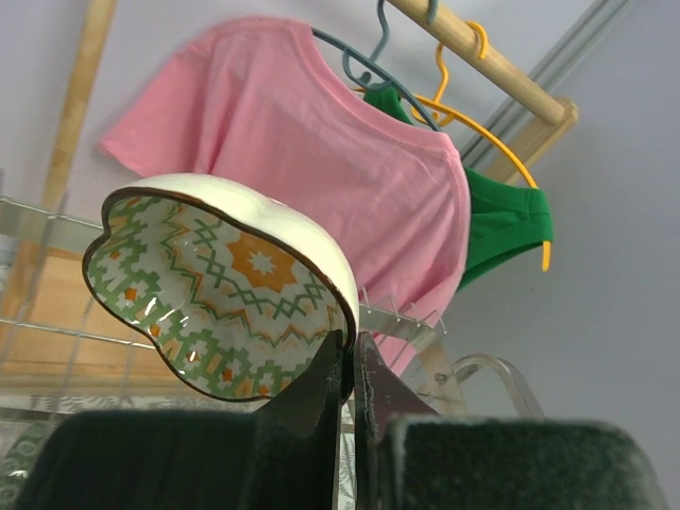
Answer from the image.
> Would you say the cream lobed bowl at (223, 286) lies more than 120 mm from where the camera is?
yes
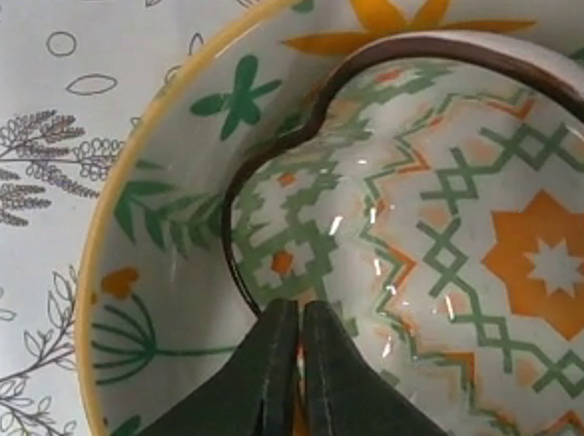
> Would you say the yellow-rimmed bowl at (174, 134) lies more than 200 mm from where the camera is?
no
